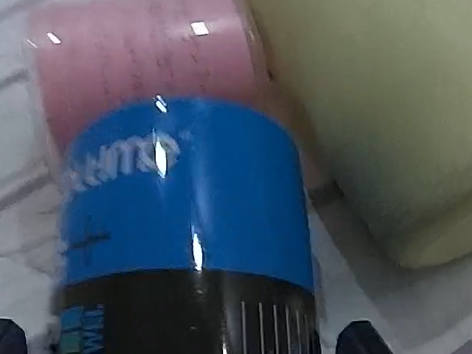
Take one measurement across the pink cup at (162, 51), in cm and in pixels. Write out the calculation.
Physical size ≈ 6.4 cm
Endpoints: (37, 83), (252, 30)
Size in the image = √((252 - 37)² + (83 - 30)²) = 221 px
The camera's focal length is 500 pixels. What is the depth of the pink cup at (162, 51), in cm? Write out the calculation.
Depth = focal length · physical size / size in the image = 500 · 6.4 / 221 = 14.5 cm
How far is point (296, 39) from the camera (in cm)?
12.9
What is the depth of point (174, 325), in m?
0.088
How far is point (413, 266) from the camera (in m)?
0.125
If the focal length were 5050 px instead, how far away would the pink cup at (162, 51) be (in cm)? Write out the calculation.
Depth = focal length · physical size / size in the image = 5050 · 6.4 / 221 = 146.2 cm
